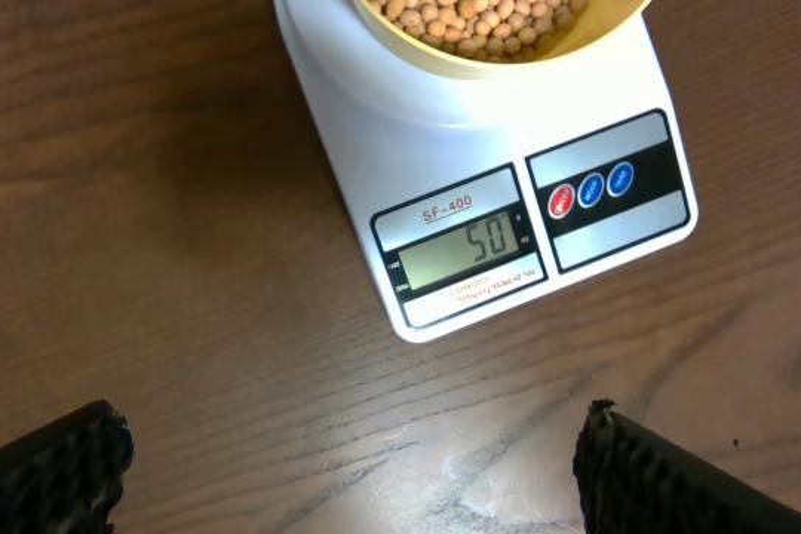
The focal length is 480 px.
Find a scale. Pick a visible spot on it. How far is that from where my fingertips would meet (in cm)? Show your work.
Where the fingertips would meet: at (353, 438), depth ≈ 9.5 cm
Scale: at (513, 177), depth ≈ 21.0 cm
Forward = object depth - fingertip depth = 21.0 - 9.5 = 11.5 cm
Right of the fingertips ≈ 6.9 cm
Down from the fingertips ≈ -7.3 cm
Total distance = √(forward² + right² + down²) = √(11.5² + 6.9² + (-7.3)²) = 15.3 cm
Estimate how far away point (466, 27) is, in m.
0.177
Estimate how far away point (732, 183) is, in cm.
23.8
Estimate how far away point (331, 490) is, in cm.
23.1
